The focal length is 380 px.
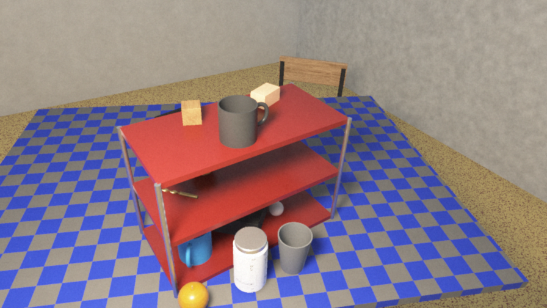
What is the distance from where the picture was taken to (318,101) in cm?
100.7

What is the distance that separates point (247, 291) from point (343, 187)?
1.652 feet

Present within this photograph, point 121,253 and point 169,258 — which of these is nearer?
point 169,258

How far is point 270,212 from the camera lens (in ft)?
3.665

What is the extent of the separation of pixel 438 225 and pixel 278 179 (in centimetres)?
51.8

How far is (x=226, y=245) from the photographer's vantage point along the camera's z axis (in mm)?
1007

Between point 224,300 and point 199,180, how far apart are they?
29.7 cm

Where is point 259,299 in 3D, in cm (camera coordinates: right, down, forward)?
(-3.4, 34.4, 89.5)

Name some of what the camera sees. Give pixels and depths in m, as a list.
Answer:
- jar (250,259): 0.834 m
- ball (276,208): 1.081 m
- block (191,112): 0.859 m
- mug (239,124): 0.772 m

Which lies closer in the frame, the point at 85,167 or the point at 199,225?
the point at 199,225

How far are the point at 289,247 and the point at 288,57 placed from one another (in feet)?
5.428

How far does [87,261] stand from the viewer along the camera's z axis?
96.4 centimetres

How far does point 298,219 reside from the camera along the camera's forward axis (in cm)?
109.9

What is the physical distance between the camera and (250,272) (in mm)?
859

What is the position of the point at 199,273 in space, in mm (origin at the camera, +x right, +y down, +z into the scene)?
(-183, 295, 931)

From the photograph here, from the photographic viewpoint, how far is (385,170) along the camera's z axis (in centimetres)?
133.6

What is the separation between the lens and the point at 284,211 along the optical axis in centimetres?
112.4
